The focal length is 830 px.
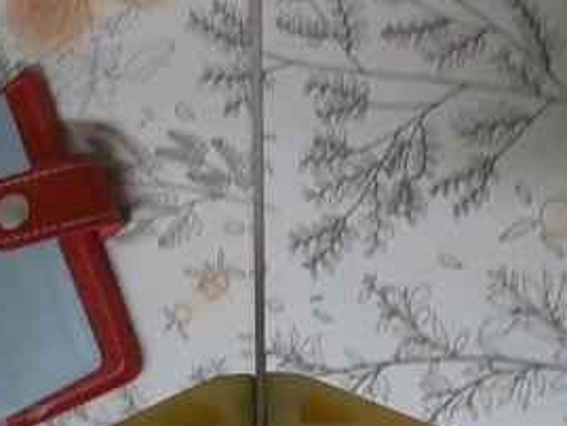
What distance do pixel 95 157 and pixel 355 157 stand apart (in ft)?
0.28

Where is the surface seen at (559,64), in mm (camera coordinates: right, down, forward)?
(63, -34, 186)

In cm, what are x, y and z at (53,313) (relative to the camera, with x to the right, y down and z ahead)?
(-7.1, 3.0, 25.6)

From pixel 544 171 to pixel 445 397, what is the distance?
58 mm

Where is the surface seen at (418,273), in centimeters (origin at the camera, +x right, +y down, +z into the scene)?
(3.3, 1.4, 20.5)

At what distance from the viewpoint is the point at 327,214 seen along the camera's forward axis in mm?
216

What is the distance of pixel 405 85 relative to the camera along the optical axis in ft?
0.67

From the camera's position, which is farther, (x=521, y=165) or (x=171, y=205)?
(x=171, y=205)

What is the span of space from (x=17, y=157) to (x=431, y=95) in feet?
0.45

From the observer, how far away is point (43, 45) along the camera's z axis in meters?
0.26

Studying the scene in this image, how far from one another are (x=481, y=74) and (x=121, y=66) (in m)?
0.11

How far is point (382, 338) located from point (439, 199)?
38mm

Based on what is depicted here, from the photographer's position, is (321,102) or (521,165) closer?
(521,165)

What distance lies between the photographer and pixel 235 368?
233 millimetres

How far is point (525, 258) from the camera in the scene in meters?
0.19

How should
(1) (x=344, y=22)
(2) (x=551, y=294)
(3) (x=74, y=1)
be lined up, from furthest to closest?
1. (3) (x=74, y=1)
2. (1) (x=344, y=22)
3. (2) (x=551, y=294)

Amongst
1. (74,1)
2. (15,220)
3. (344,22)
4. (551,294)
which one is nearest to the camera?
(551,294)

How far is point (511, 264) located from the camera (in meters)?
0.19

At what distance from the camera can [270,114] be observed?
0.22 meters

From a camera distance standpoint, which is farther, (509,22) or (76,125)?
(76,125)

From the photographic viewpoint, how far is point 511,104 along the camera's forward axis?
19.2 cm

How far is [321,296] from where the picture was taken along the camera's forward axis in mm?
219

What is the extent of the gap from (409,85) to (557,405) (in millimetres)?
80
